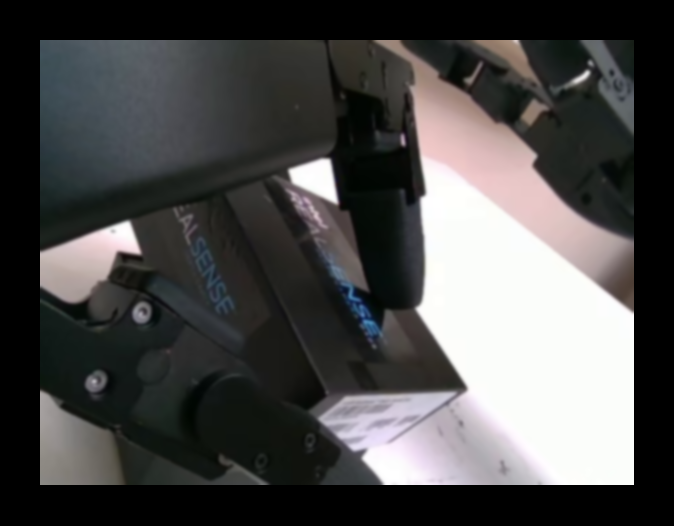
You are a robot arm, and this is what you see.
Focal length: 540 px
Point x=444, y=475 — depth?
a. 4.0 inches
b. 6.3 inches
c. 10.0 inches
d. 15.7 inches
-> c
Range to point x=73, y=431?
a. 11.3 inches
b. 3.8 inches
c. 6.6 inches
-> c
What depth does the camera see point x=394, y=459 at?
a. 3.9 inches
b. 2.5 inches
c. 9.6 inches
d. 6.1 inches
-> c
